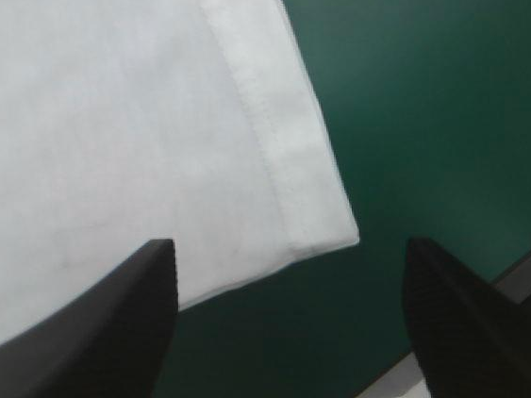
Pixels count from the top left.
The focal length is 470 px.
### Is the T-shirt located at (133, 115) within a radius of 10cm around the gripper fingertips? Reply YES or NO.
YES

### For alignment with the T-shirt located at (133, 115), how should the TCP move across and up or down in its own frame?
5.3cm left, then 2.8cm up

